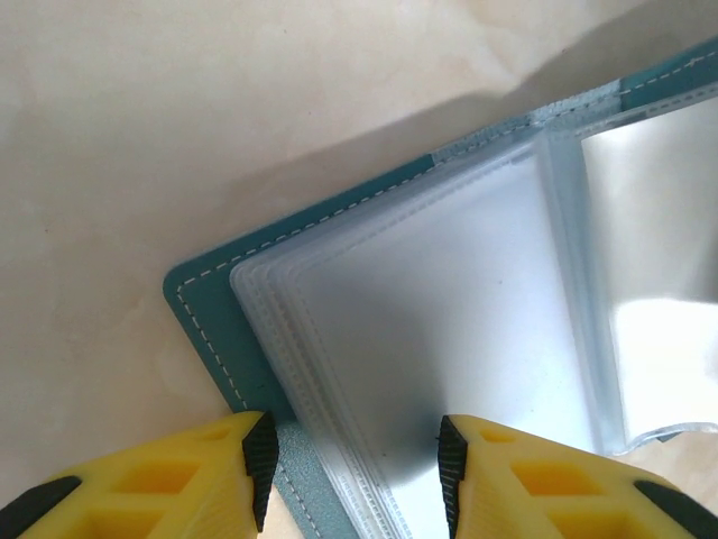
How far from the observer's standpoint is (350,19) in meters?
0.082

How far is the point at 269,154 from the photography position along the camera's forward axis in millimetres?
83

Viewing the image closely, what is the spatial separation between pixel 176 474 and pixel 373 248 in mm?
49

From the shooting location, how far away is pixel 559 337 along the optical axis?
0.100 m

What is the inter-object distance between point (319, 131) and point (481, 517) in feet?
0.235

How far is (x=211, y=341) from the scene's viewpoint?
86 millimetres

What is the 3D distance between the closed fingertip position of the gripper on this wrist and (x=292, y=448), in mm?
14

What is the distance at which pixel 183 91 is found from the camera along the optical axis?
0.076 meters

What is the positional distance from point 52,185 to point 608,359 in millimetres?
124

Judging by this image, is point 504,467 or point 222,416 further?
point 222,416

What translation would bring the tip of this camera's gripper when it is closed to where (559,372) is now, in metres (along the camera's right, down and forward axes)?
(0.048, -0.011, 0.009)

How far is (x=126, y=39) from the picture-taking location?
71 mm

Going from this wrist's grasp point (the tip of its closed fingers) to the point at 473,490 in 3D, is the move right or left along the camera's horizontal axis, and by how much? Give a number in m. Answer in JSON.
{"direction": "right", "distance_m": 0.019}

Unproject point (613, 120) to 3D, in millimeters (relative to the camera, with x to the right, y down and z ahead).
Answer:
(53, -31, 89)

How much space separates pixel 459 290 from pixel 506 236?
14 mm

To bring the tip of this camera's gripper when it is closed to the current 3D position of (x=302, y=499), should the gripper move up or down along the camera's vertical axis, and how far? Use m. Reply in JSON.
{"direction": "down", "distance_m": 0.018}

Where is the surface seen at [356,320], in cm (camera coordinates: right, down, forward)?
(0.1, 0.8, 7.9)

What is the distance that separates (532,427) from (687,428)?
0.051 meters

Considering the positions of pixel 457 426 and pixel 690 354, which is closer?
pixel 457 426

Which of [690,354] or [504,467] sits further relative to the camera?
[690,354]

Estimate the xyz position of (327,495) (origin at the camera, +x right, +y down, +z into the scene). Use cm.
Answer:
(-0.6, 5.1, 10.1)

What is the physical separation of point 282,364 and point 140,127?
1.88 inches

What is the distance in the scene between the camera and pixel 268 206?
8.5 cm

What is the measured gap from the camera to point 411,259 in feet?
0.260

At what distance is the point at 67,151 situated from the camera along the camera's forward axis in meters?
0.072
